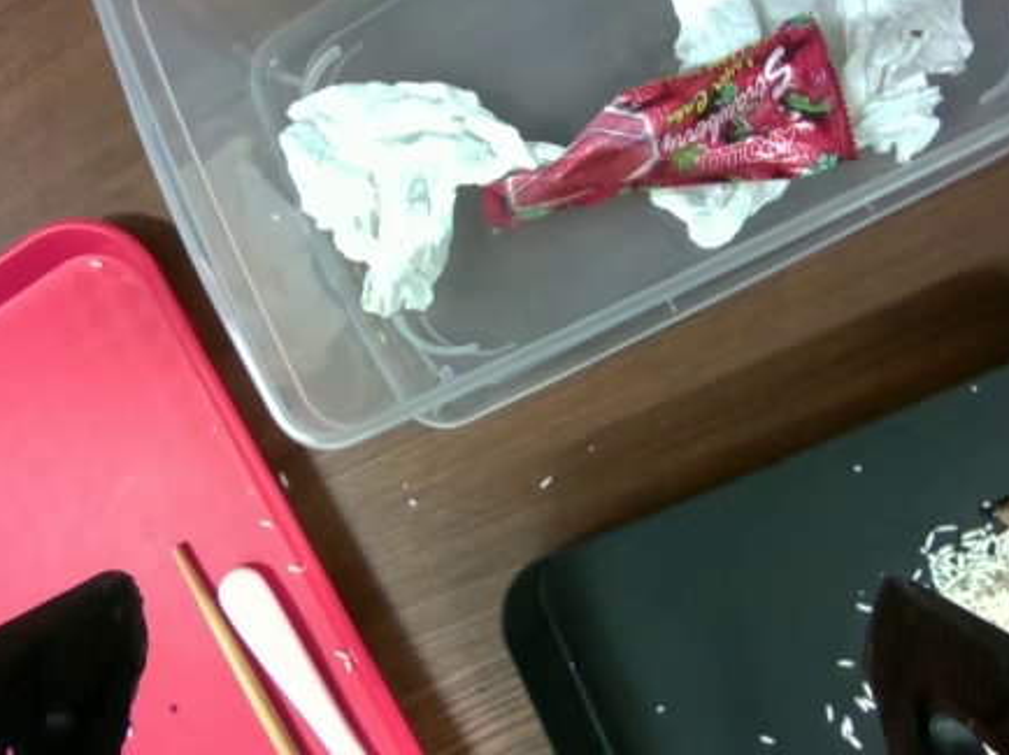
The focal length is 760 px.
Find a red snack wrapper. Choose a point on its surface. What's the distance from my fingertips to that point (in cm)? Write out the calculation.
Where the fingertips would meet: pixel (503, 611), depth ≈ 9.5 cm
Red snack wrapper: pixel (740, 119), depth ≈ 27.0 cm
Ahead = object depth - fingertip depth = 27.0 - 9.5 = 17.5 cm
Right of the fingertips ≈ 8.5 cm
Down from the fingertips ≈ -11.2 cm
Straight-line distance = √(ahead² + right² + down²) = √(17.5² + 8.5² + (-11.2)²) = 22.4 cm
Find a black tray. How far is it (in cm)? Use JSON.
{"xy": [684, 623], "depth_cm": 29.9}
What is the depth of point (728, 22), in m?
0.280
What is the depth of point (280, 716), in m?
0.322
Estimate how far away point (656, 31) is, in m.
0.307
